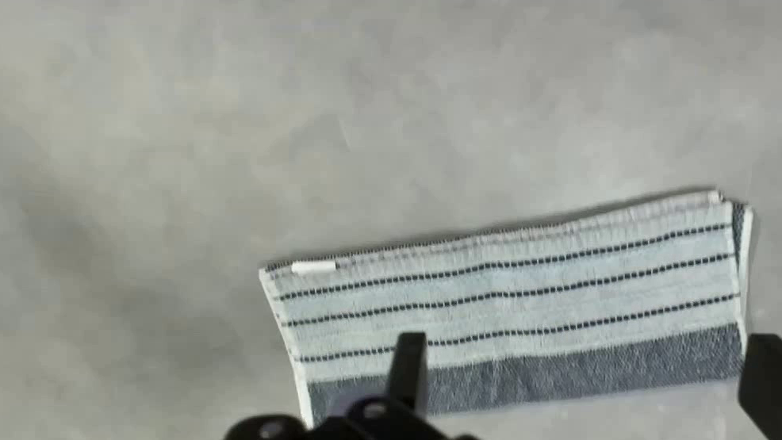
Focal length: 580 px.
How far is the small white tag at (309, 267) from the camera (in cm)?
54.2
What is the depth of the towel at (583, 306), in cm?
53.4
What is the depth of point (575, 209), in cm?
49.7
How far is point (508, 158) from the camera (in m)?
0.482
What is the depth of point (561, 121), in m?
0.468
